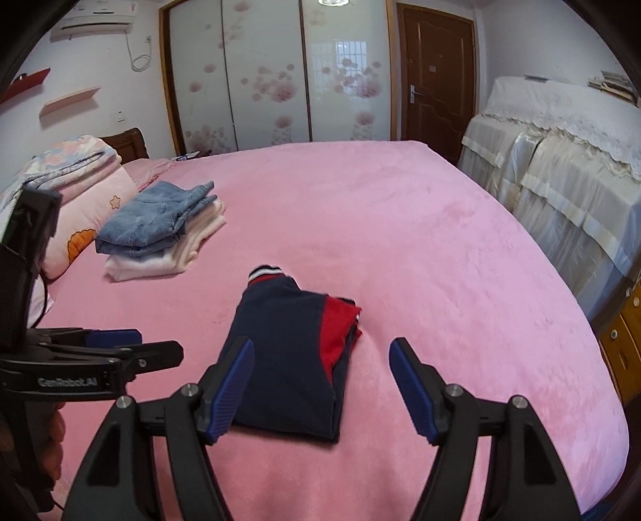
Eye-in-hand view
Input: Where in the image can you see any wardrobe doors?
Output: (277, 80)
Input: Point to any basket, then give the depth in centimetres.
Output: not visible
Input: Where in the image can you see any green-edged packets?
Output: can't see any green-edged packets
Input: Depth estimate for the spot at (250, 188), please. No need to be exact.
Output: 79 centimeters
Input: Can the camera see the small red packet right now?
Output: no
